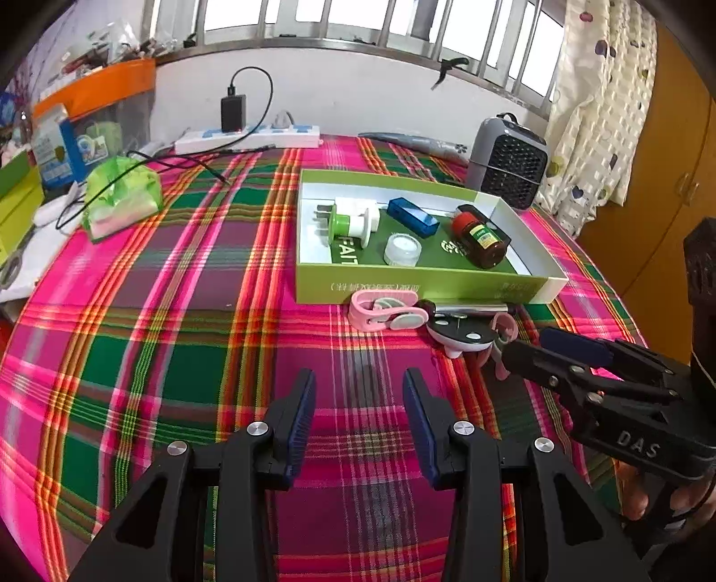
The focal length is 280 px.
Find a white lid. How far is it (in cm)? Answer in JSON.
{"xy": [403, 249], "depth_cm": 20.3}
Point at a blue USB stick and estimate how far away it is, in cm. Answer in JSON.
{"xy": [401, 209], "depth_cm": 25.3}
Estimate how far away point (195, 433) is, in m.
0.112
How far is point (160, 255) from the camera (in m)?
0.188
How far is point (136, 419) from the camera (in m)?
0.106
